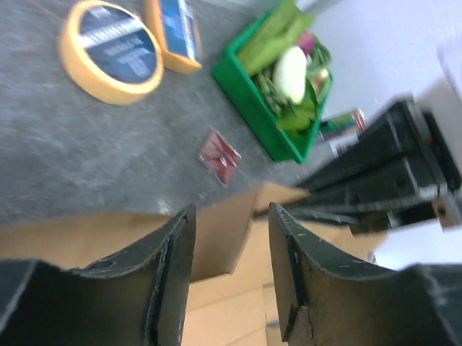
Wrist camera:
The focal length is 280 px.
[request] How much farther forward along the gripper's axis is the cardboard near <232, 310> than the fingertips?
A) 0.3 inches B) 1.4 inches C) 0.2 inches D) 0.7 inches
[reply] B)
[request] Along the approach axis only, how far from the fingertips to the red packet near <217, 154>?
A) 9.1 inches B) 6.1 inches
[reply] A)
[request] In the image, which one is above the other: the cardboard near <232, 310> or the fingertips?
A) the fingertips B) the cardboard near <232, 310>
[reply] A)
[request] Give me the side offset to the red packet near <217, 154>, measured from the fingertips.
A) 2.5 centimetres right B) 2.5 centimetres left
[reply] B)
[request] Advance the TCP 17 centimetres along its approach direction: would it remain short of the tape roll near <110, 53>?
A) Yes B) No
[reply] A)
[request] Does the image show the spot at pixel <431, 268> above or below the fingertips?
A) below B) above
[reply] A)
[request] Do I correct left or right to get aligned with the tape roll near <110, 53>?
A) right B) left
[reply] B)
